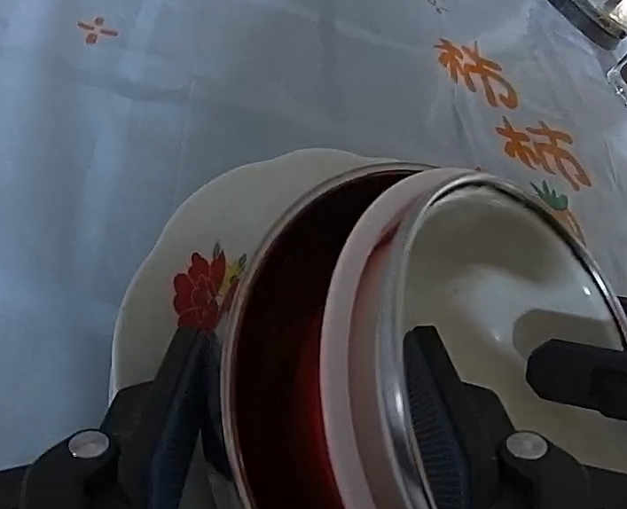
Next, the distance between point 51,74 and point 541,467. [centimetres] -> 22.1 centimetres
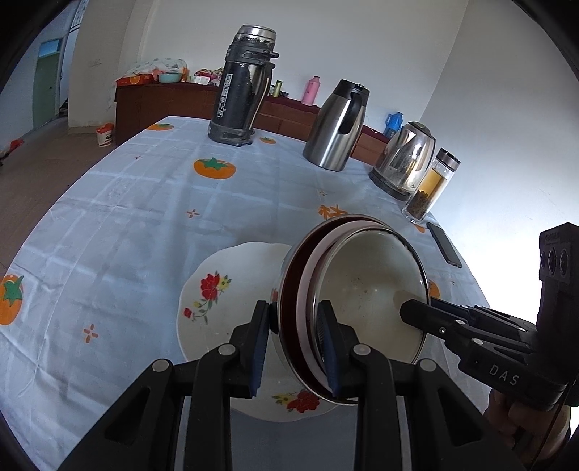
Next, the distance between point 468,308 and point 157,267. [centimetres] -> 31.6 centimetres
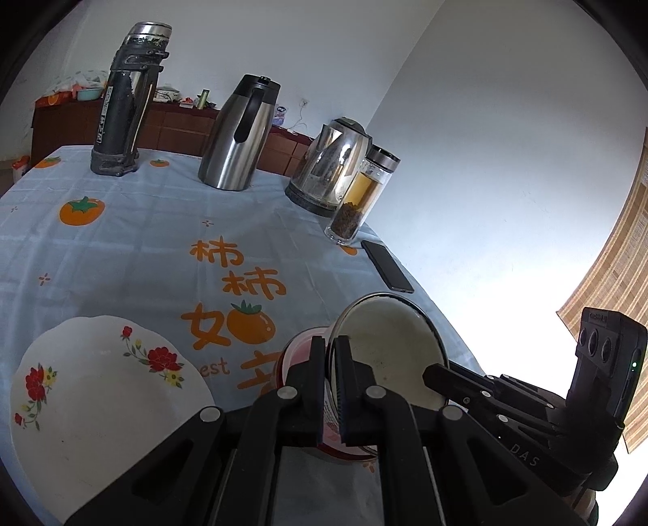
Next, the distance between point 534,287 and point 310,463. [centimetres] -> 152.6 centimetres
